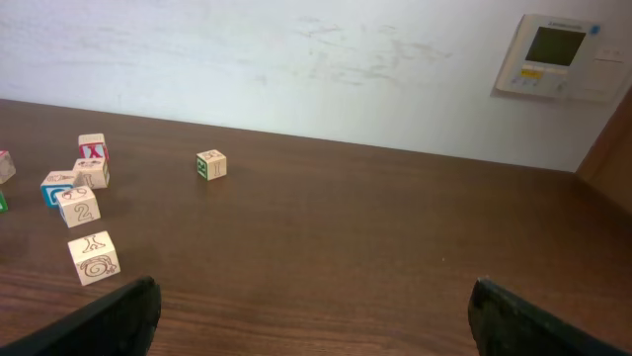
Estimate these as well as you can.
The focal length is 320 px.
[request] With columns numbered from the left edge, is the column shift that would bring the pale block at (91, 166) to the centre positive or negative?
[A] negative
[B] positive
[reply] [B] positive
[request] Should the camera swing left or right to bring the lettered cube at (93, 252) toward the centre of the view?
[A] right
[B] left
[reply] [B] left
